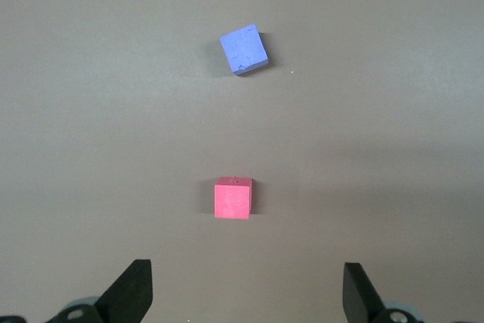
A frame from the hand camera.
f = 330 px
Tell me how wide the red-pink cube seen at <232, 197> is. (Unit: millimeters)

Approximately 65 mm

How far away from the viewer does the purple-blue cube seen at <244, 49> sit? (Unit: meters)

Approximately 0.516 m

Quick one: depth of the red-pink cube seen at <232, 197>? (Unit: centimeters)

Approximately 55.5 cm

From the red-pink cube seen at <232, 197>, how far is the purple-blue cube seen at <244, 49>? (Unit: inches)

Approximately 9.6 in

